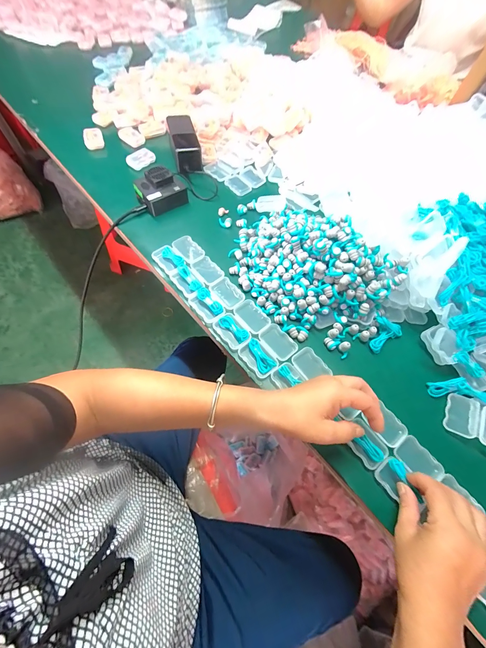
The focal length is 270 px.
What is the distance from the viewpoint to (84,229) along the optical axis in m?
1.461

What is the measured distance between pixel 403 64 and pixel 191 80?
549 mm

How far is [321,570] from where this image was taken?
44.7 centimetres

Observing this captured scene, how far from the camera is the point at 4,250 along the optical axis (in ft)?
4.649

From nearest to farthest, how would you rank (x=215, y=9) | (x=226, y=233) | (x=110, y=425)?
(x=110, y=425), (x=226, y=233), (x=215, y=9)

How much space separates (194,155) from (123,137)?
7.65 inches

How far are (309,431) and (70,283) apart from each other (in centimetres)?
141.9

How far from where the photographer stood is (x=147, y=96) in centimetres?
62.8

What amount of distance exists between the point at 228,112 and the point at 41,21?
2.464 ft

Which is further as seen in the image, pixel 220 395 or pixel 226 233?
pixel 226 233

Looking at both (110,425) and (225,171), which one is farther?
(225,171)

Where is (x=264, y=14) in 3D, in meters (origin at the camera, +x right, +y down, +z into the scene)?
(0.076, -1.097, 0.961)

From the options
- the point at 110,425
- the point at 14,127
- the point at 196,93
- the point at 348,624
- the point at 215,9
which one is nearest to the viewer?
the point at 110,425

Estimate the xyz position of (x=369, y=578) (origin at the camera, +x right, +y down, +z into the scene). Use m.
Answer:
(0.367, 0.737, 0.788)

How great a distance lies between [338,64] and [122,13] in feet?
2.225

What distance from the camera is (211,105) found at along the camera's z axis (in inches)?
25.57

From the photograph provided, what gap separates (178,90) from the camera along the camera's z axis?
66.6cm

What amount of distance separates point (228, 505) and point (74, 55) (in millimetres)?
1273

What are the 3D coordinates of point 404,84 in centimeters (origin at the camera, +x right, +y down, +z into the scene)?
(42.5, -62.9, 71.3)

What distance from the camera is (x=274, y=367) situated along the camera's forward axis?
1.236ft

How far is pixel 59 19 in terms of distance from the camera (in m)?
0.815

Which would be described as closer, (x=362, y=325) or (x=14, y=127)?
(x=362, y=325)

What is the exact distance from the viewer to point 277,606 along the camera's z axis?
0.405 m
